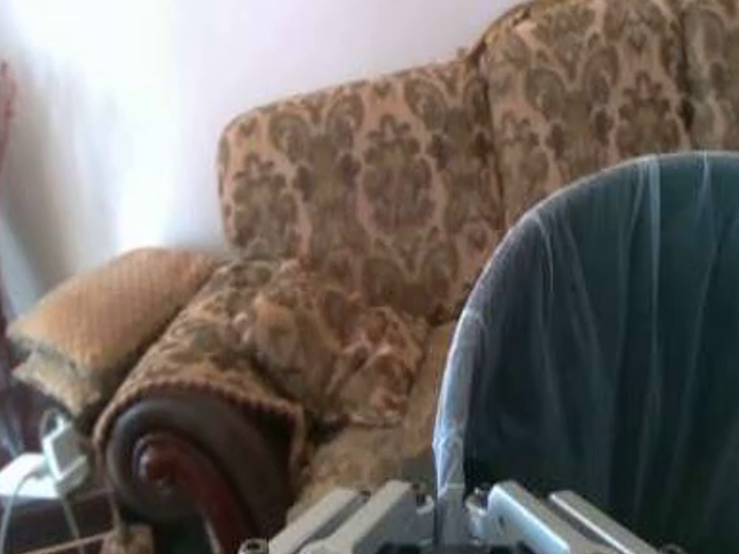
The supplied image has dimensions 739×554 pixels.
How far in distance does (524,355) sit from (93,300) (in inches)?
64.27

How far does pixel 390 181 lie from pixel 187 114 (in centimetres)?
73.3

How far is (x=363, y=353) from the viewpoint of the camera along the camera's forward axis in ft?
4.457

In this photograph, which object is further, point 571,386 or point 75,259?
point 75,259

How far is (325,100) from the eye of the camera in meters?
1.682

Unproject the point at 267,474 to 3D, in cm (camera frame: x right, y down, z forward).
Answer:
(-19.4, 28.4, 121.9)

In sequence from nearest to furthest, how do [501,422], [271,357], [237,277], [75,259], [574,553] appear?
[574,553] < [501,422] < [271,357] < [237,277] < [75,259]

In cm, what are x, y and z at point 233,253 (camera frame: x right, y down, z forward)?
(-37.3, -5.0, 174.8)

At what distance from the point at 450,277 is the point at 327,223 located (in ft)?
1.131

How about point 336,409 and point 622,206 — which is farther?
point 336,409

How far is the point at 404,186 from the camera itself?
1654 millimetres

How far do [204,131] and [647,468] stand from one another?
1890 mm

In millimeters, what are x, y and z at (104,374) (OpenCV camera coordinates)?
(-637, 176, 1550)

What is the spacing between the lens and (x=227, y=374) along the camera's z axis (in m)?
1.230

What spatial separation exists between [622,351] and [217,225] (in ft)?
6.224

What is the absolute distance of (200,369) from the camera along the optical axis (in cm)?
121.9

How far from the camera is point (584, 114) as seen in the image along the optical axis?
5.273ft

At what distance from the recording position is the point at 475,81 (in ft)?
5.436

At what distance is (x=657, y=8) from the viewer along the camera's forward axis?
5.232ft

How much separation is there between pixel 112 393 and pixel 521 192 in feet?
3.633

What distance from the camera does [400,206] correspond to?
1656mm

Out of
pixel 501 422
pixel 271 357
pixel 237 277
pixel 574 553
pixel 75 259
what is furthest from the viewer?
pixel 75 259

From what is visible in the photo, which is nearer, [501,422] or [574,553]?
[574,553]
